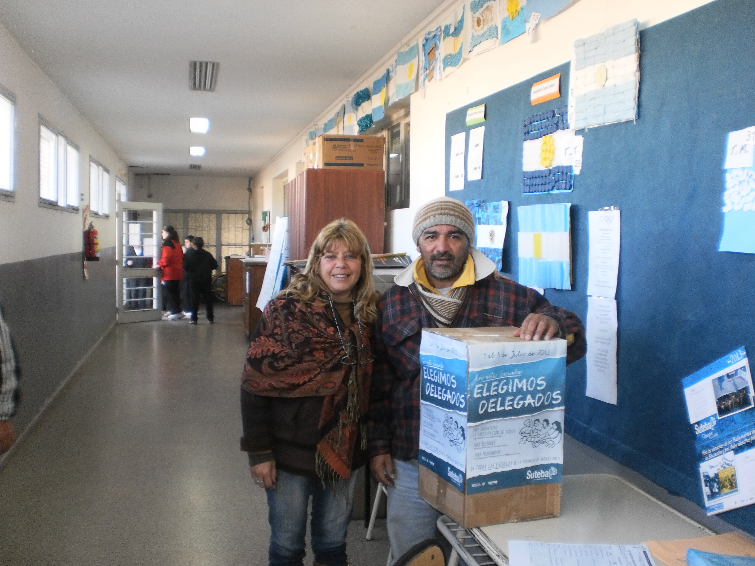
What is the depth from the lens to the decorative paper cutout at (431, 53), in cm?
469.9
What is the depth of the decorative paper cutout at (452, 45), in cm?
425.6
